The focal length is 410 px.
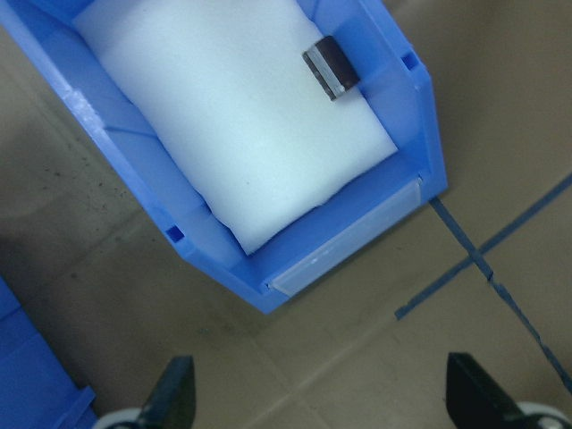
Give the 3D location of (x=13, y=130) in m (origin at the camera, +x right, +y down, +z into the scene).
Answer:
(-0.262, -0.079, 0.391)

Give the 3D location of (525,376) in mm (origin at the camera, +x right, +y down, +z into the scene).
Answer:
(257, 177, 447)

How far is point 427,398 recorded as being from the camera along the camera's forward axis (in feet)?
1.46

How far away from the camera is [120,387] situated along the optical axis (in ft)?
1.41

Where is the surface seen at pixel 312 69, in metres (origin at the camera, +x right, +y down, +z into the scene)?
(0.020, -0.127, 0.362)

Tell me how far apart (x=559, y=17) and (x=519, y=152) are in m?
0.13

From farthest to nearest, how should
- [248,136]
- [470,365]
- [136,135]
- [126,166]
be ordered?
[248,136] → [136,135] → [126,166] → [470,365]

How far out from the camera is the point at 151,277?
416mm

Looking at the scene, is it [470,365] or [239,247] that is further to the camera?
[239,247]

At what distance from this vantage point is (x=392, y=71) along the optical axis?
28.3cm

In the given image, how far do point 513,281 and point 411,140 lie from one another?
209 mm

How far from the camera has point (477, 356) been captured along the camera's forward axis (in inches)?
17.36

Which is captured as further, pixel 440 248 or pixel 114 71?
pixel 440 248

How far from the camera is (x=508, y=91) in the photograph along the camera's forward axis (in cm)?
40.3

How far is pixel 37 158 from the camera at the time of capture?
395 millimetres

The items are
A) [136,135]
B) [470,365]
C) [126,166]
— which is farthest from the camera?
[136,135]

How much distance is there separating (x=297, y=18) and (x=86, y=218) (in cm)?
27.4

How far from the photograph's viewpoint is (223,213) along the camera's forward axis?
1.251 ft

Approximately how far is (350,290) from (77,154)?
301mm

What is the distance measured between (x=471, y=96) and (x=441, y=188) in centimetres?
10.5

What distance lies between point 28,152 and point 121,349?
0.705 feet

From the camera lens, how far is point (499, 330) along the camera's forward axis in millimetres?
438
